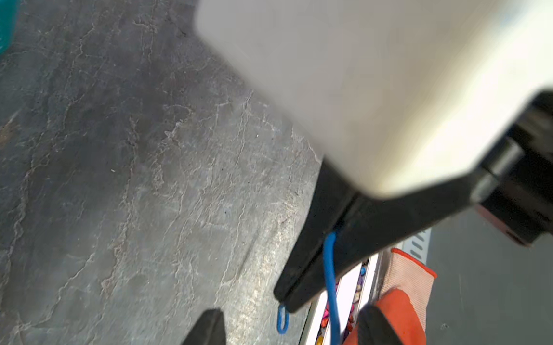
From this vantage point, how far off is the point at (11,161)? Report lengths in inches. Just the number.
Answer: 10.0
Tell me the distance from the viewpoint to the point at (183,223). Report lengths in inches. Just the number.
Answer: 11.6
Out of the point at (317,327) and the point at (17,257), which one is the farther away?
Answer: point at (317,327)
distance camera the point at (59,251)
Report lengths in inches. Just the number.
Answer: 10.0
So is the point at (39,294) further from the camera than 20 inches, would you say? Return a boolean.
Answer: False
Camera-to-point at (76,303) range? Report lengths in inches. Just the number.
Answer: 9.9
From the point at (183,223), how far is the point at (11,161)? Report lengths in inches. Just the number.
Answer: 5.3
